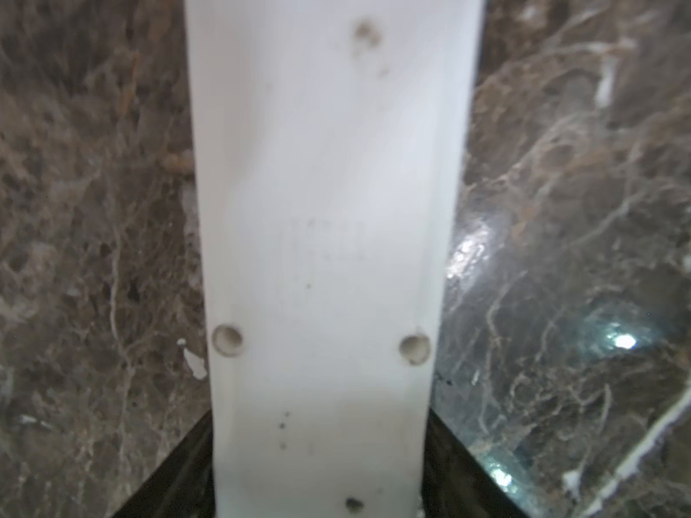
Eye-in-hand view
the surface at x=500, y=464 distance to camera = 4.3 inches
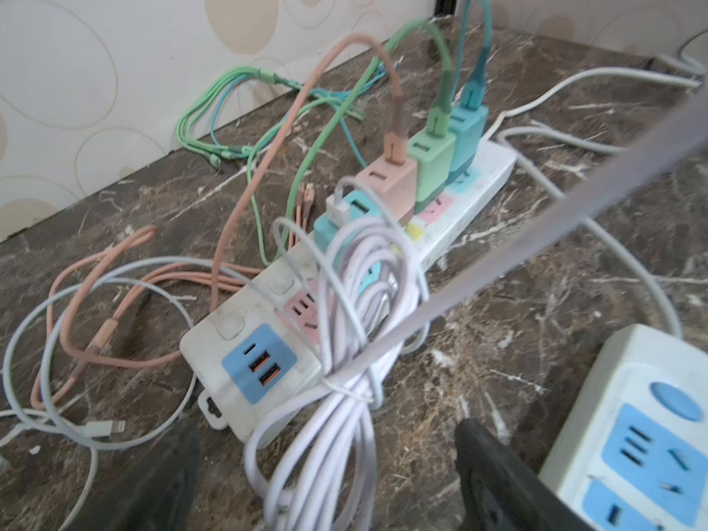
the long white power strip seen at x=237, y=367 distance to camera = 6.6 inches
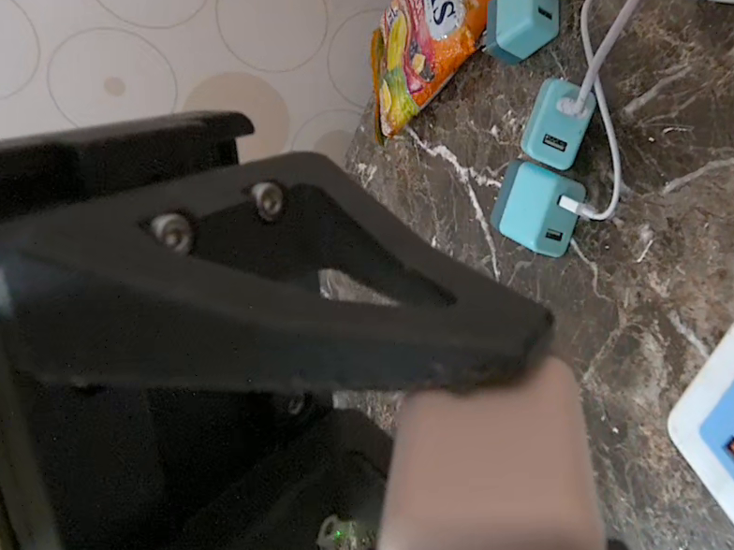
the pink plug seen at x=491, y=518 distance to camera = 2.8 inches
